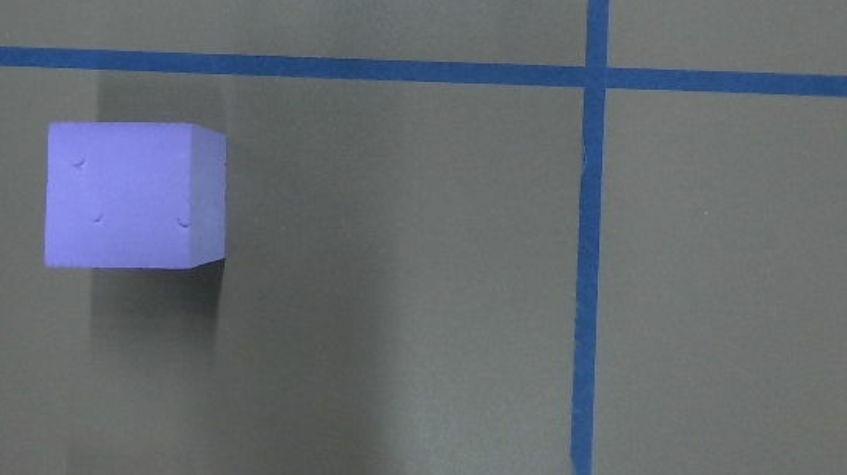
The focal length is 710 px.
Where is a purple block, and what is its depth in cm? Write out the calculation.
Location: (133, 189)
Edge pixels: (47, 193), (224, 196)
Size in pixels = sqrt((224 - 47)**2 + (196 - 193)**2) = 177 px
True size ~ 7.8 cm
Depth = focal length * true size / size in pixels = 710 * 7.8 / 177 = 31.3 cm
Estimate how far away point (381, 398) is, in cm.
34.5
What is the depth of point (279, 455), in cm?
34.7
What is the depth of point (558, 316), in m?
0.342
